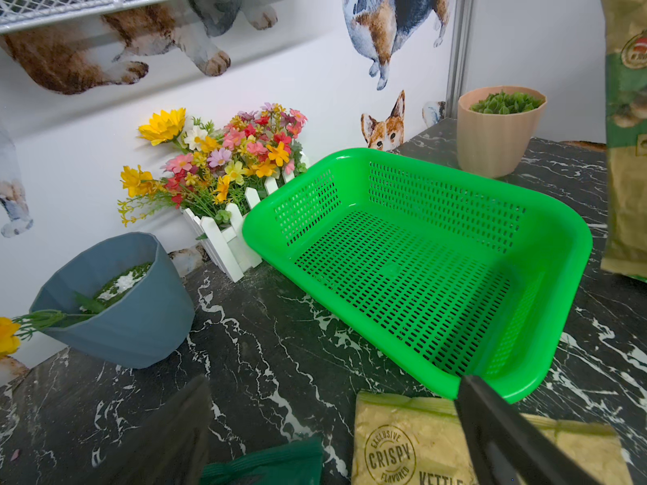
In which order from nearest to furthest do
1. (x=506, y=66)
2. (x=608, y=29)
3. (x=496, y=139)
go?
(x=608, y=29) → (x=496, y=139) → (x=506, y=66)

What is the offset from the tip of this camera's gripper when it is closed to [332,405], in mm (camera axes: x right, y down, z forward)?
(5, 117, 203)

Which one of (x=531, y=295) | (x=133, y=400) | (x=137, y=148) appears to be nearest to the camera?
(x=531, y=295)

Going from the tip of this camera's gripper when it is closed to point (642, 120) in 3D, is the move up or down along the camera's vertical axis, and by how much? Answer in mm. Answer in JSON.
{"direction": "up", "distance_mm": 149}

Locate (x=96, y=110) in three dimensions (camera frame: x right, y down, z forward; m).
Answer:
(-0.284, -0.156, 0.355)

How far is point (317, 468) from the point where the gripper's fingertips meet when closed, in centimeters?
20.3

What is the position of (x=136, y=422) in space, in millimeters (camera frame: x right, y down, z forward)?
(-214, 195, 331)

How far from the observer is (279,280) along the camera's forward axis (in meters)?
0.438

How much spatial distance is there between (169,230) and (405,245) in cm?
39.0

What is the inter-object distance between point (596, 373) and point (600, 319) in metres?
0.067

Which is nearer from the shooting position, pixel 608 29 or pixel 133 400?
pixel 608 29

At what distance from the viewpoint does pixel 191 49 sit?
0.381 metres

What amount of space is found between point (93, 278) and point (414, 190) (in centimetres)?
47.5

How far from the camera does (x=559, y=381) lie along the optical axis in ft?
0.868

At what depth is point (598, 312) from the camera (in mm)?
300

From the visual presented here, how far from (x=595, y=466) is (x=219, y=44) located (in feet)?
1.943

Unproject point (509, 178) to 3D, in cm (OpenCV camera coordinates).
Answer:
(36.0, -11.6, 50.0)

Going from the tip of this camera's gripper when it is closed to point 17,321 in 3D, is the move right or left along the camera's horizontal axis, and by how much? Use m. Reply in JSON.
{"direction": "left", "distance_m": 0.263}

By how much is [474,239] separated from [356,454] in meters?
0.304

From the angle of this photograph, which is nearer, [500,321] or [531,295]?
[531,295]

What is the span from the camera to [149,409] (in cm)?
33.9

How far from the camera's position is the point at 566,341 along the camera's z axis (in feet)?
0.941

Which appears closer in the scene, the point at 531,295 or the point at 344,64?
the point at 531,295

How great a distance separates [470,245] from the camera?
0.400m

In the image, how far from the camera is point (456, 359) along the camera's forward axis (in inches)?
11.90

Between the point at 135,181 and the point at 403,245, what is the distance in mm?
369

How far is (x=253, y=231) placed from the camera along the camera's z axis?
0.380 m
